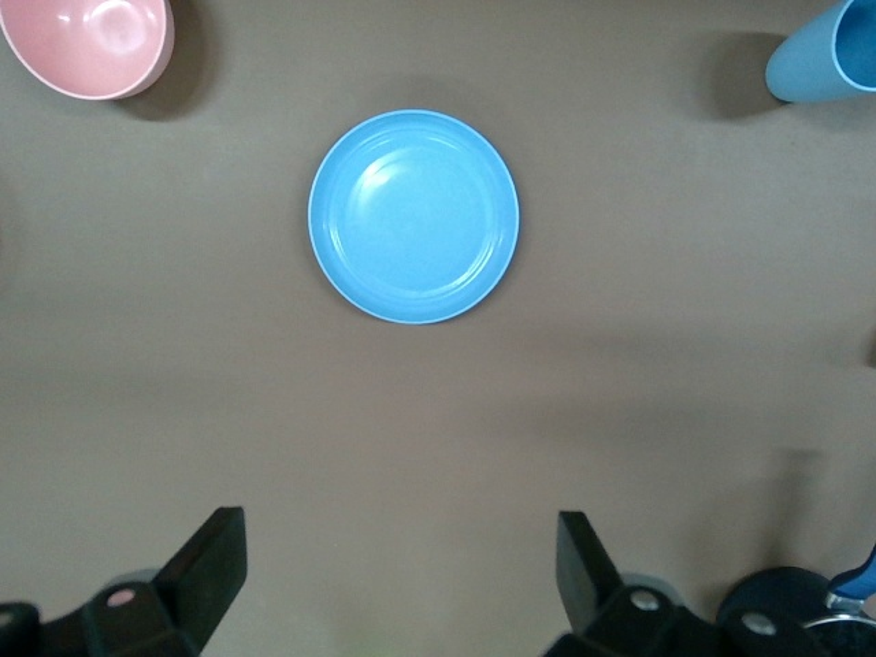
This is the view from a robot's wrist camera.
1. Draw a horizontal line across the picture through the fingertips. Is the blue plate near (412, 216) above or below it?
above
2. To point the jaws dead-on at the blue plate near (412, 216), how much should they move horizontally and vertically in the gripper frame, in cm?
left 1.4 cm, then up 12.8 cm
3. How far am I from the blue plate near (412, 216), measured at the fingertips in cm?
38.7 cm
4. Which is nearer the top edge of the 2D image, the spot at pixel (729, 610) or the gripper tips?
the gripper tips
